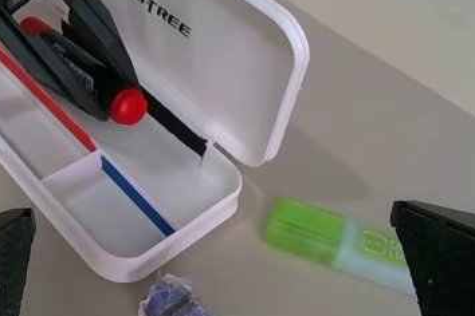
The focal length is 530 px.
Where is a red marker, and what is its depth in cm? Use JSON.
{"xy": [125, 102], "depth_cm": 25.3}
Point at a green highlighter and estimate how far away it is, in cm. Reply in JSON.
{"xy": [310, 232], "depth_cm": 23.3}
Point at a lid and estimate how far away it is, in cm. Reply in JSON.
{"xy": [218, 51], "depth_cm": 21.6}
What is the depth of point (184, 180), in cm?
25.7
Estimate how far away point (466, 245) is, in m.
0.079
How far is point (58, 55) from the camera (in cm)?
24.5
